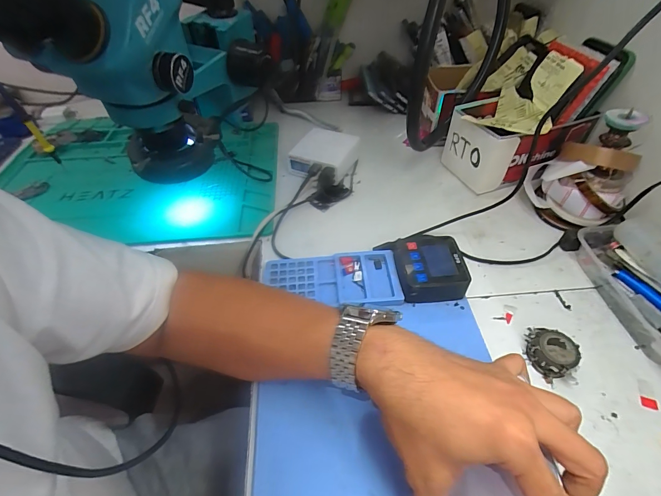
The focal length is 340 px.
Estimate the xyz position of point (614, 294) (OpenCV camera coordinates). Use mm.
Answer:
(306, 51, 366)

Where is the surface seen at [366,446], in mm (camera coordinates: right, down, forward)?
(30, 164, 280)

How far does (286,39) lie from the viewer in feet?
2.476

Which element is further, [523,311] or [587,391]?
[523,311]

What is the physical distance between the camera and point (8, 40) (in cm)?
26.0

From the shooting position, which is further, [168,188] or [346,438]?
[168,188]

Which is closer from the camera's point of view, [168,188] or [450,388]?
[450,388]

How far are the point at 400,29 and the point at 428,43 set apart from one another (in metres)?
0.406

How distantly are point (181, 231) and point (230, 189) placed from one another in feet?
0.320

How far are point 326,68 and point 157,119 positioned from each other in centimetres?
44.5

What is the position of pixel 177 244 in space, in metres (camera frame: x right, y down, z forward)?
(-0.201, -0.004, 0.449)

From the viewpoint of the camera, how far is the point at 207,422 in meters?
0.470

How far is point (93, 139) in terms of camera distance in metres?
0.633

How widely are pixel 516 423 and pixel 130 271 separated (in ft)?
0.979

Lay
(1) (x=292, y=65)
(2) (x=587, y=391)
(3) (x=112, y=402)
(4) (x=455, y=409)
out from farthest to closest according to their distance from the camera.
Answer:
(1) (x=292, y=65), (3) (x=112, y=402), (2) (x=587, y=391), (4) (x=455, y=409)

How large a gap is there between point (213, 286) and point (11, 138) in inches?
26.17

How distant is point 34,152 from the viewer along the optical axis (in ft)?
1.955

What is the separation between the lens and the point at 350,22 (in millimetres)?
645

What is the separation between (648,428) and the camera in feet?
0.963

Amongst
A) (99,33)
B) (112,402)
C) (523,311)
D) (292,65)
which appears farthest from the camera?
(292,65)

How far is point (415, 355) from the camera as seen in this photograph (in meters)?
0.235

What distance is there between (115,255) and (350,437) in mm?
246

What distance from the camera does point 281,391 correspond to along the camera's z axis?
1.013 feet
